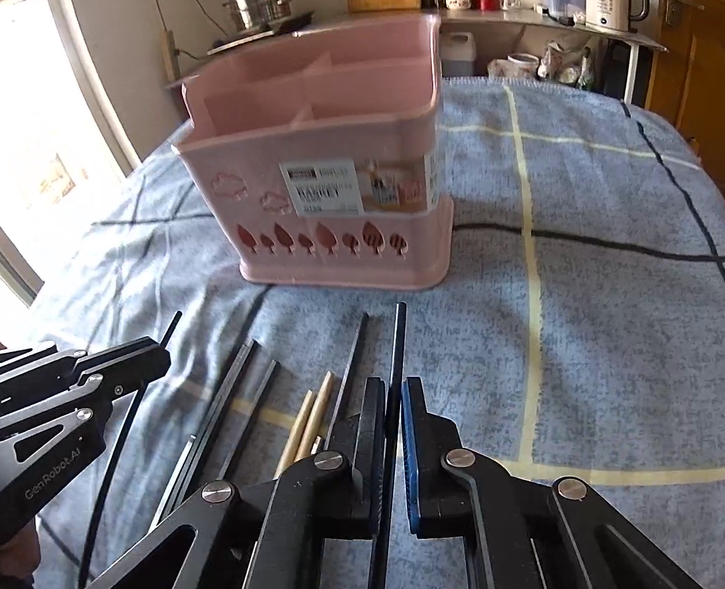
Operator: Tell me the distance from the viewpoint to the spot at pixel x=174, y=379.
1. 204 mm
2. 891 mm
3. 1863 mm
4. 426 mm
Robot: 1. 204 mm
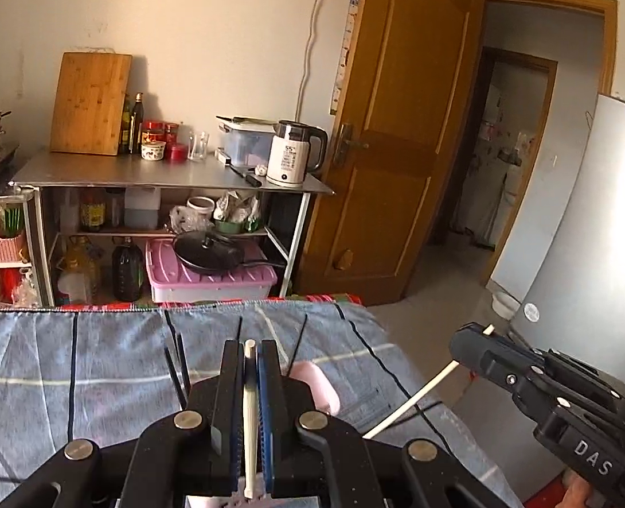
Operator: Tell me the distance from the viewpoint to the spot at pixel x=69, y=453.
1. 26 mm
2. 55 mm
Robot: 2. 55 mm
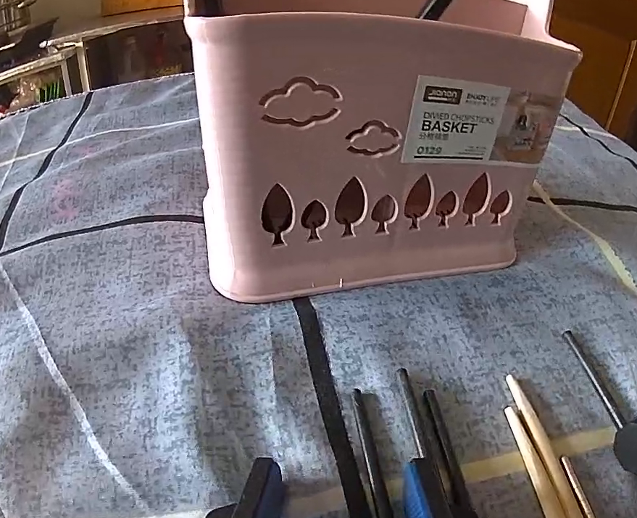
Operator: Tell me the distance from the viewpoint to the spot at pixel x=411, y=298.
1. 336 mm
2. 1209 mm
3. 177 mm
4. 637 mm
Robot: 3. 177 mm
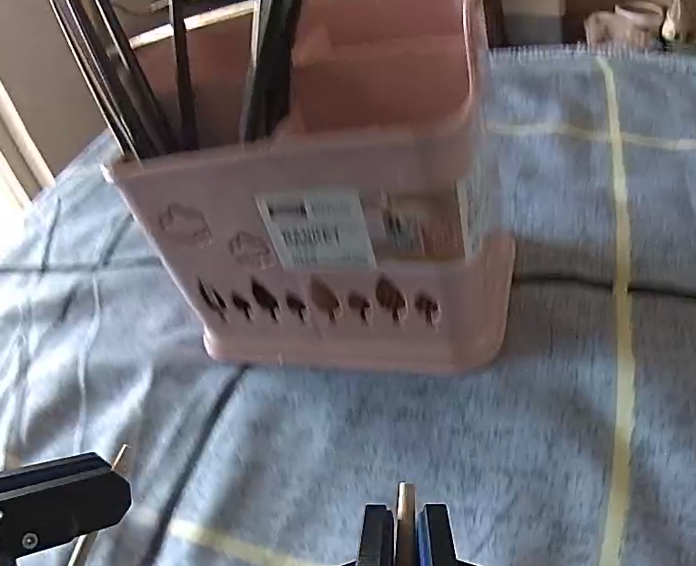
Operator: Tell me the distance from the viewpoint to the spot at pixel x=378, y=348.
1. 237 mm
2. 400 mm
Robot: 1. 237 mm
